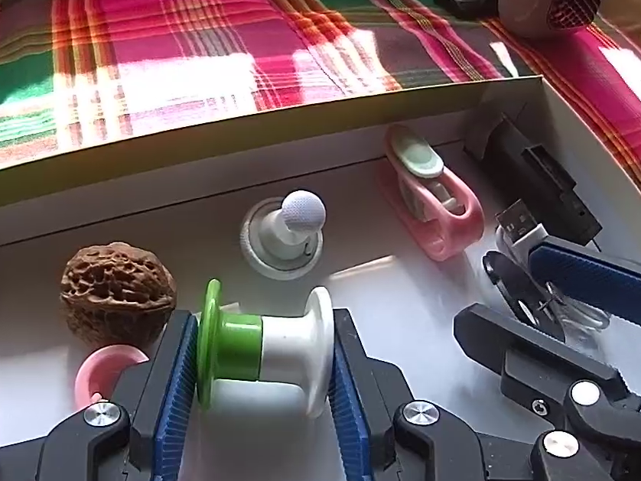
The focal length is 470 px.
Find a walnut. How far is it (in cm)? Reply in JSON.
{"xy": [119, 297], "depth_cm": 11.5}
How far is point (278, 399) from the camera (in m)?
0.126
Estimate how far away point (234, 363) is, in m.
0.106
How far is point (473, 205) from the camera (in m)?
0.147
